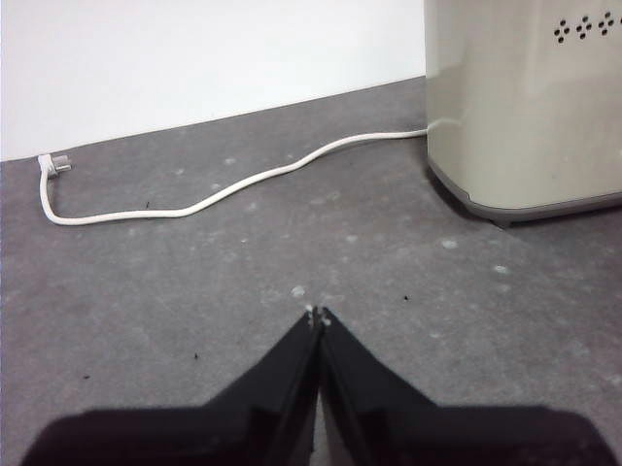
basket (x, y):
not in the image
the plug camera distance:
62 centimetres
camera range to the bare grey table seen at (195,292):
35 centimetres
